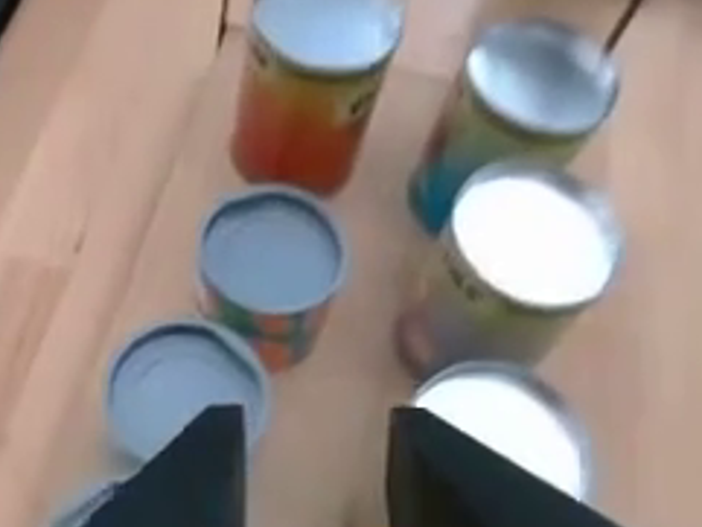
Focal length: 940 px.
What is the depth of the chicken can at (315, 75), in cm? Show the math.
True span ≈ 6.1 cm
Opposite edges: (245, 64), (380, 87)
Span in pixels = √((380 - 245)² + (87 - 64)²) = 137 px
Distance = focal length · true span / span in pixels = 940 · 6.1 / 137 = 41.9 cm
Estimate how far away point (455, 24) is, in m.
0.623
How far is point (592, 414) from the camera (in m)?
0.490
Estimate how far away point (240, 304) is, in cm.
38.7
